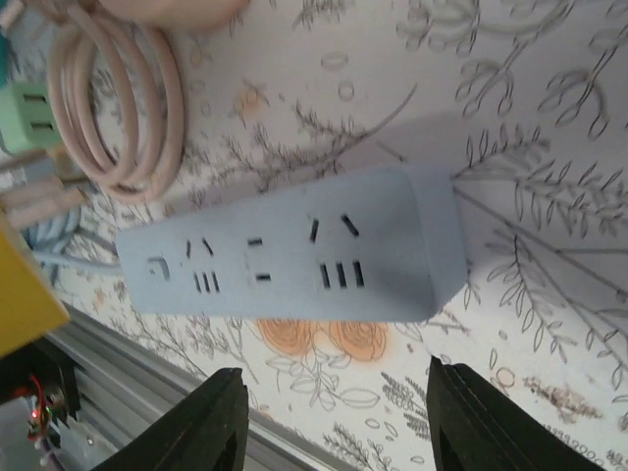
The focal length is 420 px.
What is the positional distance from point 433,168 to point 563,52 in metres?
0.042

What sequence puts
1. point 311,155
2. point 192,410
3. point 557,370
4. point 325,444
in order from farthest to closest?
point 325,444 > point 311,155 > point 557,370 > point 192,410

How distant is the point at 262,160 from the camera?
6.98 inches

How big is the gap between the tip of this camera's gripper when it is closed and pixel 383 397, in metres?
0.075

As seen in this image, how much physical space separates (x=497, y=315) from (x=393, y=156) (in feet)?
0.196

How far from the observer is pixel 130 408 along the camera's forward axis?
12.66 inches

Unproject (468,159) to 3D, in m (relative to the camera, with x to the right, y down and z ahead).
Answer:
(0.046, -0.022, 0.122)

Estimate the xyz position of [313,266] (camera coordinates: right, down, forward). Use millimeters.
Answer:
(0, 10, 133)

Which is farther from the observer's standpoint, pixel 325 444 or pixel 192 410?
pixel 325 444

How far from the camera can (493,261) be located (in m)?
0.123

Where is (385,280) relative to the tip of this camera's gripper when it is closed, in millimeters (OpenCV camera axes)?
(13, -22, 22)

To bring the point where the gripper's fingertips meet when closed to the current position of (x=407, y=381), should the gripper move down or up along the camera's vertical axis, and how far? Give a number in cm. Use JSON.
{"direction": "down", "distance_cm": 1.9}

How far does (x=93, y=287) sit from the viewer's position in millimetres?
322

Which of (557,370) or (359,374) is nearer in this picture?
(557,370)

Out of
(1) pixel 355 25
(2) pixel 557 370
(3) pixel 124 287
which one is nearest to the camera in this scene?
(2) pixel 557 370

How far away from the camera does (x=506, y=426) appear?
2.44 inches

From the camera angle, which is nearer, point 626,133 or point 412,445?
point 626,133

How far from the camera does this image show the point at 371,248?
11.7 cm

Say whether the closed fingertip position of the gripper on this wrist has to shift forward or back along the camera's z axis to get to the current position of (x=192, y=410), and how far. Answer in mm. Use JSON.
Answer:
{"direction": "back", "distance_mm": 23}

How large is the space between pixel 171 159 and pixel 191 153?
12 mm

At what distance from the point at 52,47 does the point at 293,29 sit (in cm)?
16.5

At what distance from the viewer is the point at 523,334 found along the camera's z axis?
0.397 ft

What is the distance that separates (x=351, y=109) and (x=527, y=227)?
6.9 cm

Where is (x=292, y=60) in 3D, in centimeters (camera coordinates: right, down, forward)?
(-0.8, -6.5, 15.7)

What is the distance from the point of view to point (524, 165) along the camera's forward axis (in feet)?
0.368

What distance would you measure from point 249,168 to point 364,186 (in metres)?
0.082

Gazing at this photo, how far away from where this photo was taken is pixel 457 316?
0.134m
